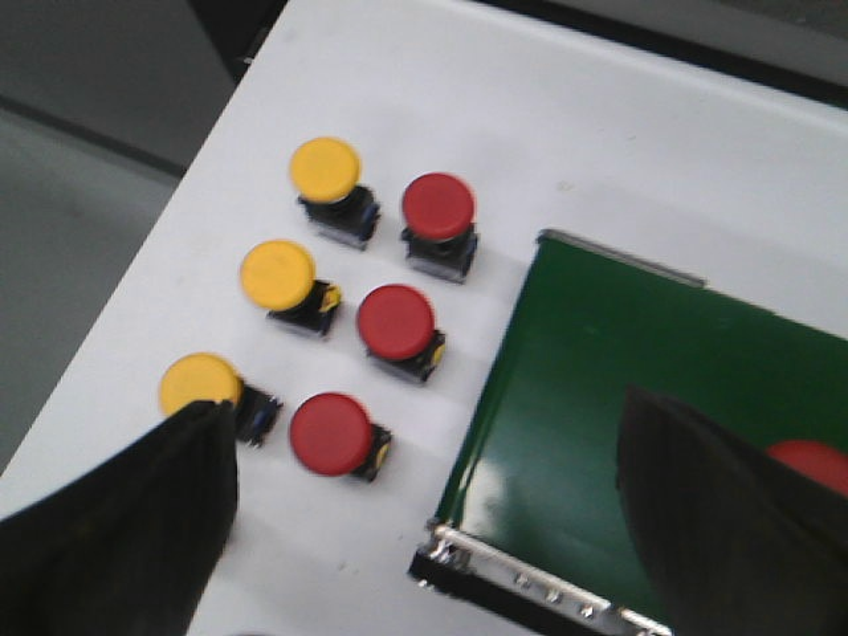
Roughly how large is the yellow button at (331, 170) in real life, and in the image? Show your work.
Actual size ≈ 3.6 cm
Edge pixels: (290, 170), (359, 170)
Size in the image = 359 - 290 = 69 px
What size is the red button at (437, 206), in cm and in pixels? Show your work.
Actual size ≈ 3.6 cm
Edge pixels: (402, 206), (473, 206)
Size in the image = 473 - 402 = 71 px
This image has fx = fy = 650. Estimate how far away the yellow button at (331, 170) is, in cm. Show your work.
Depth = focal length * actual size / size in the image = 650 * 3.6 / 69 = 33.9 cm
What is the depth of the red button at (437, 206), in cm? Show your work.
Depth = focal length * actual size / size in the image = 650 * 3.6 / 71 = 33.0 cm
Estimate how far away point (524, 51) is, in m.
0.444
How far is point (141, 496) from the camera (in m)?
0.080
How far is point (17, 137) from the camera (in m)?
1.362
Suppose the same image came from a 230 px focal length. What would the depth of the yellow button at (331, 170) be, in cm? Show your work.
Depth = focal length * actual size / size in the image = 230 * 3.6 / 69 = 12.0 cm
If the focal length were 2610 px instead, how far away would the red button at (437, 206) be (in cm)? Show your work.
Depth = focal length * actual size / size in the image = 2610 * 3.6 / 71 = 132.3 cm
